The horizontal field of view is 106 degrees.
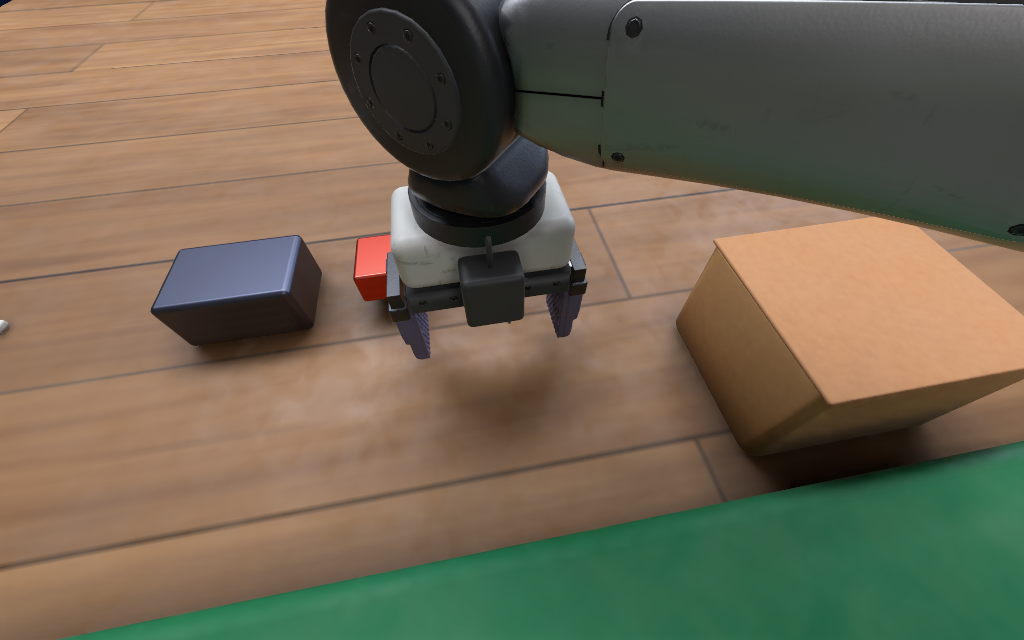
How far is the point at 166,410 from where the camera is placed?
0.948ft

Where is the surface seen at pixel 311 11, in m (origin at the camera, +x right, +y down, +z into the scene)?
(-0.429, -0.661, 0.827)

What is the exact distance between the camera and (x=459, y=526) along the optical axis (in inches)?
9.45

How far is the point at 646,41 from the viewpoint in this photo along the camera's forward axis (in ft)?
0.318

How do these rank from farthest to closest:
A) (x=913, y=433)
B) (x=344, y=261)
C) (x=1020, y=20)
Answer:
1. (x=344, y=261)
2. (x=913, y=433)
3. (x=1020, y=20)

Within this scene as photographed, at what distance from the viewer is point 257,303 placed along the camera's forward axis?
0.293 metres

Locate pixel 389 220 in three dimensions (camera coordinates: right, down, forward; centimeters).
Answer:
(-13.2, -10.7, 41.5)

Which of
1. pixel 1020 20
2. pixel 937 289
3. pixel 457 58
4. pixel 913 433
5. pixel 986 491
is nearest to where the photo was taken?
pixel 1020 20

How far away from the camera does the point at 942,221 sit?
95 mm

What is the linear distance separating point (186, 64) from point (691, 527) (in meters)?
0.978

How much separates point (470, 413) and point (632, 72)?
0.768ft

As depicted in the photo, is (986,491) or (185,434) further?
(185,434)

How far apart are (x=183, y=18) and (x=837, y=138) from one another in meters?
1.209

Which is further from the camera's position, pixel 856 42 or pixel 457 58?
pixel 457 58

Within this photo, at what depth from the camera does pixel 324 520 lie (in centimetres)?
24.3

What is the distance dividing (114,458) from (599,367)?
13.87 inches

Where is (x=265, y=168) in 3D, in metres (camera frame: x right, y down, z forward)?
(-0.304, -0.187, 0.477)

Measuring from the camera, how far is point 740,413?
25.6cm

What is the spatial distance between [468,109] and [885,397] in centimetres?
23.8

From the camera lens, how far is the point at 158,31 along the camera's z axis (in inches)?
30.27

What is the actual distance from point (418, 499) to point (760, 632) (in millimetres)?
190

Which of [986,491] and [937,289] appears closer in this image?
[986,491]

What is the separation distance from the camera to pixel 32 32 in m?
0.776
